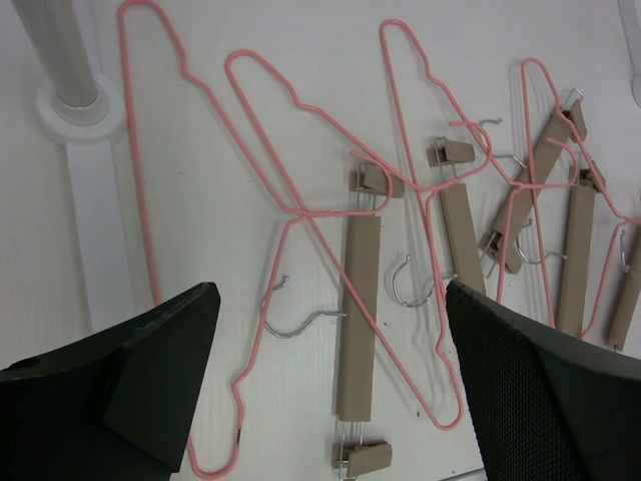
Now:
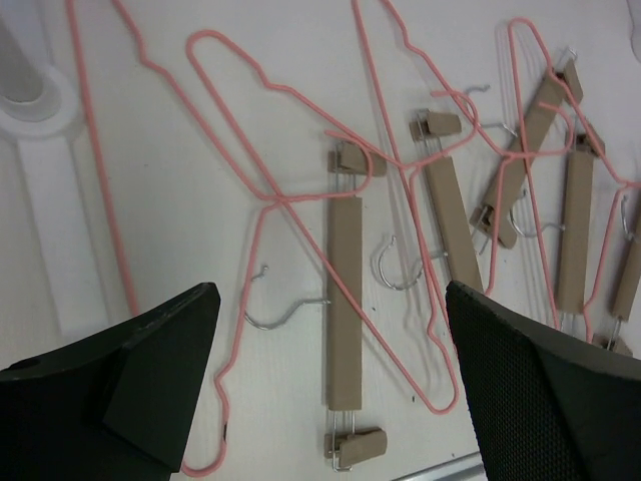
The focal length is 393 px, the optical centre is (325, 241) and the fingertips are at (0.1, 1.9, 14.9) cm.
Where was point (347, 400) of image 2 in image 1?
[356, 411]
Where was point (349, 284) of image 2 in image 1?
[364, 298]
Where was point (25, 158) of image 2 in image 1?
[71, 160]
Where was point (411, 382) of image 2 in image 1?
[417, 395]
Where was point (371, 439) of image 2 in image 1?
[377, 451]
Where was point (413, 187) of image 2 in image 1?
[428, 210]
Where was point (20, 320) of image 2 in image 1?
[52, 315]
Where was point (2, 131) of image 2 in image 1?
[52, 133]
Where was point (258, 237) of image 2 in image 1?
[282, 249]
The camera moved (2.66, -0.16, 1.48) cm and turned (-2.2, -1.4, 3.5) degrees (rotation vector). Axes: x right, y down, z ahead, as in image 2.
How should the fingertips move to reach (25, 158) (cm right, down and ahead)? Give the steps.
Match in image 1: (71, 160)
Lens distortion: small
Corrected for the turn = (71, 160) rotated by (2.2, 1.4, -3.5) degrees = (78, 161)
Disparity in x = 78 - 25 = 53 px
Pixels from centre = 78 - 325 = -247 px
Depth = (focal length · move right - pixels from centre · move ahead) / disparity = (393 · 2.66 - (-247) · 1.48) / 53 = (1045.38 - (-365.56)) / 53 = 1410.94 / 53 = 26.6 cm
Right of the camera ≈ -20.6 cm
Down from the camera ≈ -5.7 cm
From the fingertips = (right, down, depth) - fingertips = (-20.6, -5.7, 26.6) - (0.1, 1.9, 14.9) = (-20.7, -7.6, 11.7) cm
Would the fingertips close on that exact spot? no
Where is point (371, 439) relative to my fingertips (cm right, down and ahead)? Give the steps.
Match in image 1: (377, 451)
Lens distortion: small
Corrected for the turn = (377, 451) rotated by (2.2, 1.4, -3.5) degrees = (398, 429)
Disparity in x = 398 - 371 = 27 px
Pixels from centre = 398 - 325 = 73 px
Depth = (focal length · move right - pixels from centre · move ahead) / disparity = (393 · 2.66 - 73 · 1.48) / 27 = (1045.38 - 108.04) / 27 = 937.34 / 27 = 34.7 cm
Right of the camera ≈ 4.1 cm
Down from the camera ≈ 17.7 cm
From the fingertips = (right, down, depth) - fingertips = (4.1, 17.7, 34.7) - (0.1, 1.9, 14.9) = (4.0, 15.8, 19.8) cm
Would the fingertips close on that exact spot? no
